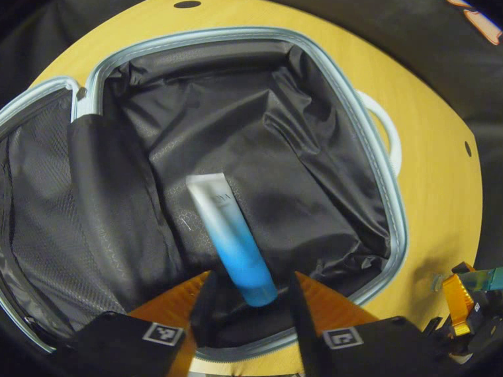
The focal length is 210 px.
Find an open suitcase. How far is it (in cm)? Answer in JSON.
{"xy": [298, 56], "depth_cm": 19.1}
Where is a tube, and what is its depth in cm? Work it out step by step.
Position in the image: (231, 235)
Edge pixels: (214, 247), (249, 230)
Span in the image = √((249 - 214)² + (247 - 230)²) = 39 px
Actual span ≈ 3.2 cm
Distance = focal length × actual span / span in the image = 210 × 3.2 / 39 = 17.2 cm
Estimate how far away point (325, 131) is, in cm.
20.7
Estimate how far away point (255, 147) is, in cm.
20.2
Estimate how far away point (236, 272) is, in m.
0.16
